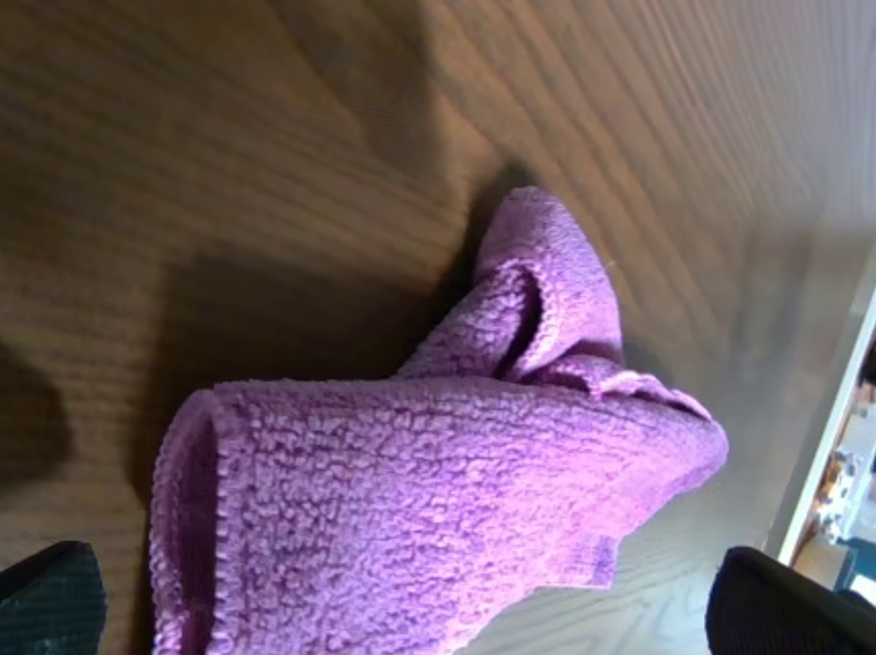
Operator: What's the spacing between the jaw tips and the purple cloth located at column 374, row 505? (Unit: cm)
Robot: Approximately 2.6 centimetres.
